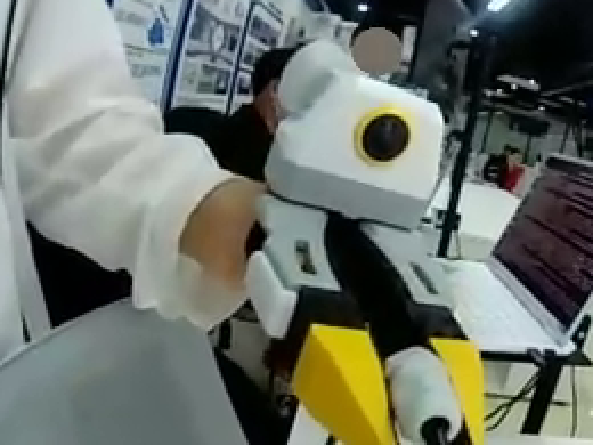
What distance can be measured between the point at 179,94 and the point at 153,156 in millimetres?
2468

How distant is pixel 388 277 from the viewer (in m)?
0.198

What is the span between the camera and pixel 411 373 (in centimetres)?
13.7

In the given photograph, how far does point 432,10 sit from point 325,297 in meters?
1.323

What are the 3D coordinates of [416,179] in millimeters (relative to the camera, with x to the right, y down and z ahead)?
(55, -21, 221)

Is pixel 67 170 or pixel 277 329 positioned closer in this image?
pixel 277 329

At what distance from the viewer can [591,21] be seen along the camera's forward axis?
0.502 meters

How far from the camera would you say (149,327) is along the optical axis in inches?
14.70

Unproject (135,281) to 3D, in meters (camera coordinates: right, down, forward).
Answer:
(-0.107, 0.034, 0.302)

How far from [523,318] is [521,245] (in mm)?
173

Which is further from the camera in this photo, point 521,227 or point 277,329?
point 521,227

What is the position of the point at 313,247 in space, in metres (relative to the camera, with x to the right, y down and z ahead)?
(0.007, 0.010, 0.199)

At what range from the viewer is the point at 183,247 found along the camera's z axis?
11.31 inches

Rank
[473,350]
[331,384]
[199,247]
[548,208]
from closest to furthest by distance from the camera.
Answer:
[331,384]
[473,350]
[199,247]
[548,208]

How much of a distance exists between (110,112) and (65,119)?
0.035 metres

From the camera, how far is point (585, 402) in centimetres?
196.1

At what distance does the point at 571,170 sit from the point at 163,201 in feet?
2.108

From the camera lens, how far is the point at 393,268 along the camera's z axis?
8.05 inches

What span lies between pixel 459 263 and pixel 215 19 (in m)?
2.445

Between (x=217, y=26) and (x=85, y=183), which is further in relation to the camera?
(x=217, y=26)

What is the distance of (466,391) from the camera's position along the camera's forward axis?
5.76 inches

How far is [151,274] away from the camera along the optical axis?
29.7 cm

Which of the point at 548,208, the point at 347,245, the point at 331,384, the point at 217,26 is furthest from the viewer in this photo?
the point at 217,26
